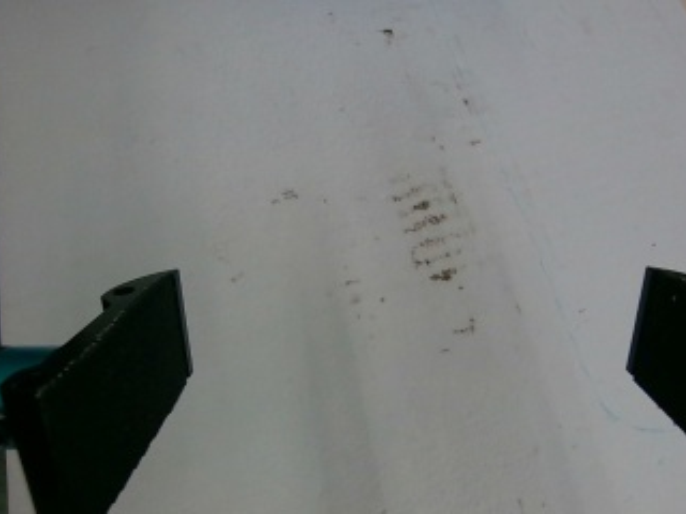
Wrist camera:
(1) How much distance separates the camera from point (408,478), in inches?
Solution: 9.3 inches.
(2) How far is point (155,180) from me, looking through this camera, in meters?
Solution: 0.279 meters.
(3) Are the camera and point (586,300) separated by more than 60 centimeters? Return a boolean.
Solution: False
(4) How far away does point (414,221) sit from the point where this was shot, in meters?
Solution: 0.283 meters.
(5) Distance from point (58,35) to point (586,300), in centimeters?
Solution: 37.4 centimeters.
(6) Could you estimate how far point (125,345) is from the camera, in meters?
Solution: 0.077 meters.
